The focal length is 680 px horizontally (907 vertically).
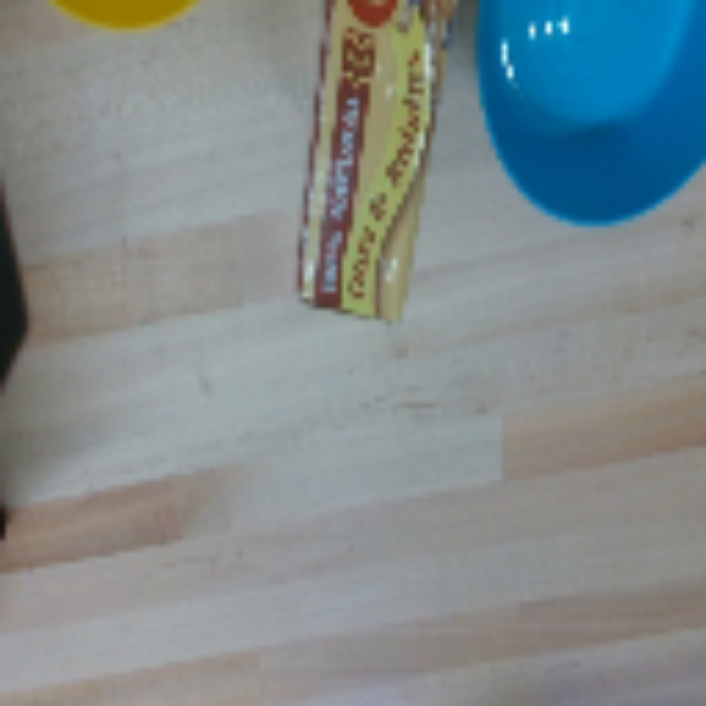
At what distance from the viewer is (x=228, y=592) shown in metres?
0.453

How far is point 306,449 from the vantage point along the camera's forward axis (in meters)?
0.414

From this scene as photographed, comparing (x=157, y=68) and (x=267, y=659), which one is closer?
(x=157, y=68)

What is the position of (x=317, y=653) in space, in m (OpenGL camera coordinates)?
(-0.025, -0.155, -0.467)

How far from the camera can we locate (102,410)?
1.328 ft

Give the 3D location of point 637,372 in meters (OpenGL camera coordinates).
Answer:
(0.159, -0.009, -0.386)

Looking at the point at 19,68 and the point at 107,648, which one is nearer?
the point at 19,68

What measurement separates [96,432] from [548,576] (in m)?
0.290

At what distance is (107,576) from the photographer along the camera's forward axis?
44.6cm

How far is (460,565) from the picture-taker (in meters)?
0.439

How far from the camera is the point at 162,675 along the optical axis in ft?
1.563

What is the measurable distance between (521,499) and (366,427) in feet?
0.335

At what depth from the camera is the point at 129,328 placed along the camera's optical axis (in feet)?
1.268

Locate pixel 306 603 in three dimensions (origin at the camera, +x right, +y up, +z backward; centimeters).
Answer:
(-3.2, -12.5, -45.3)

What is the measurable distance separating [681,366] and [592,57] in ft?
0.449

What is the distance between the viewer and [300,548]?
440 mm

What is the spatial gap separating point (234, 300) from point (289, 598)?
164mm

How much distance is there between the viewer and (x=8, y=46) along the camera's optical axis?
0.334 m

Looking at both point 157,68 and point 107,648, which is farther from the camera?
point 107,648

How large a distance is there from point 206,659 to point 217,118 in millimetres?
280

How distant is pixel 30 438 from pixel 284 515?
156mm
